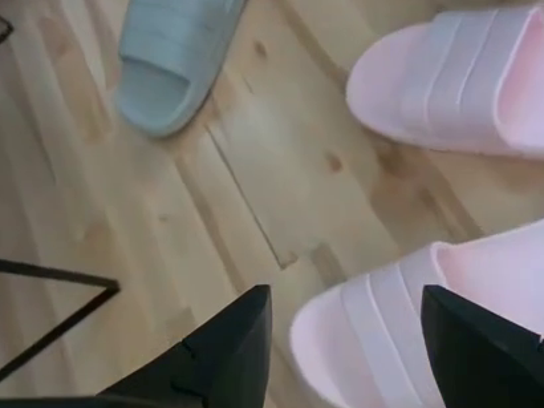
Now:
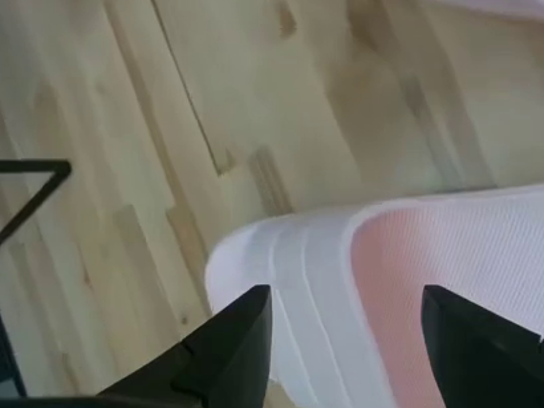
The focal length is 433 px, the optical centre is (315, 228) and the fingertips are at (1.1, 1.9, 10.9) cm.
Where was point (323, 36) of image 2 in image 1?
[363, 170]
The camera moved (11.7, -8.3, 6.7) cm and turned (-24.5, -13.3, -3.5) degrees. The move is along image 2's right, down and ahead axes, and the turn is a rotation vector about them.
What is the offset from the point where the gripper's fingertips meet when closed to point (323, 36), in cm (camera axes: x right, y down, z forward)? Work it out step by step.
Match in image 1: (363, 170)
Lens distortion: small
Without the rotation = (363, 170) rotated by (24.5, 13.3, 3.5) degrees = (501, -48)
Parallax in x = 501 − 323 = 178 px
Pixels from centre = 501 − 315 = 186 px
Depth = (focal length × move right − pixels from centre × move ahead) / parallax = (433 × 11.7 − 186 × 6.7) / 178 = (5066.1 − 1246.2) / 178 = 3819.9 / 178 = 21.5 cm
Right of the camera = (x − centre x) × depth / focal length = (323 − 315) × 21.5 / 433 = 0.4 cm
Down from the camera = (y − centre y) × depth / focal length = (36 − 228) × 21.5 / 433 = -9.5 cm
Offset = (right, down, depth) − fingertips = (0.4, -9.5, 21.5) − (1.1, 1.9, 10.9) = (-0.7, -11.4, 10.6) cm
Between the fingers? no
